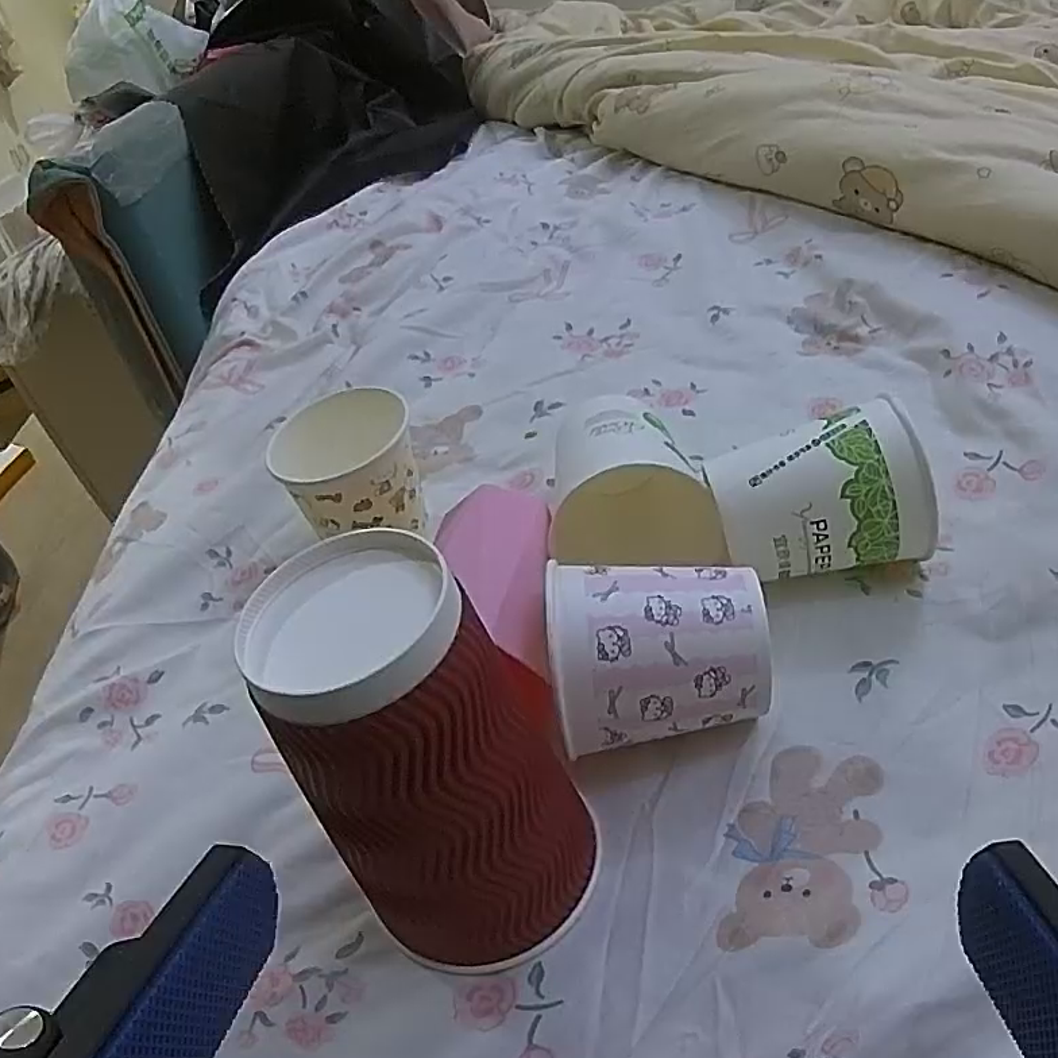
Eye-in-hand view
<question>The pink kitty-print cup at x=659, y=656 doesn't move. Which way, right or left, does the red ribbed paper cup at x=436, y=784 need to travel in the image to reach it?</question>
<answer>right</answer>
<question>Would the pink kitty-print cup at x=659, y=656 be narrow enough for fingers opened to 44 millimetres?</question>
<answer>no</answer>
<question>Which side of the image would the pink kitty-print cup at x=659, y=656 move toward on its way to the green-printed cup at x=827, y=508, the left or the right?</question>
<answer>right</answer>
<question>If the red ribbed paper cup at x=436, y=784 had to go to where the pink faceted cup at x=504, y=562 is, what would the move be in the camera's left/right, up/down and forward/back directions? In mm, please. A rough figure will do. Positive means left and up and forward.</question>
<answer>-3, +62, +110</answer>
<question>Left or right: which way does the cream patterned cup at x=355, y=463 travel to reach the white cup at x=632, y=494 in this shot?</question>
<answer>right</answer>
